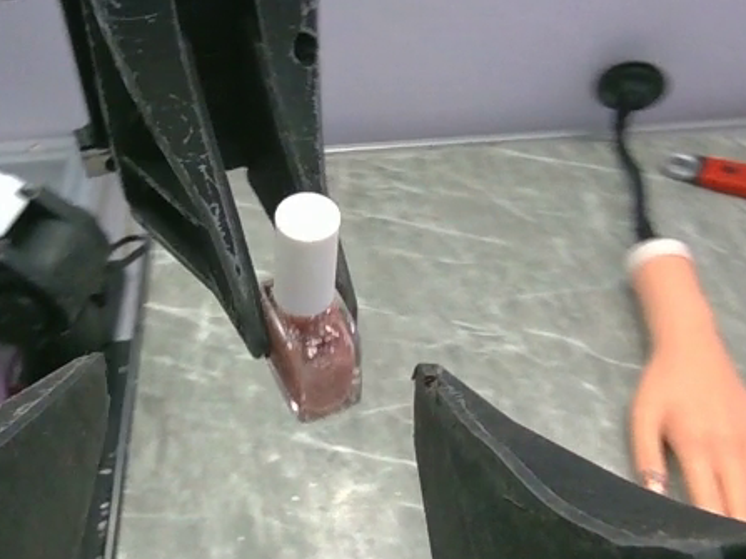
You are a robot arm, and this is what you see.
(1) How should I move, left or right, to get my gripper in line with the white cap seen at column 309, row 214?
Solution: right
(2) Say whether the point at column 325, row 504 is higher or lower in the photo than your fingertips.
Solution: lower
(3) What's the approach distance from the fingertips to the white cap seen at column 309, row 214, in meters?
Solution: about 0.043 meters
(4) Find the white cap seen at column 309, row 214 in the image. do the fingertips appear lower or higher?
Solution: lower
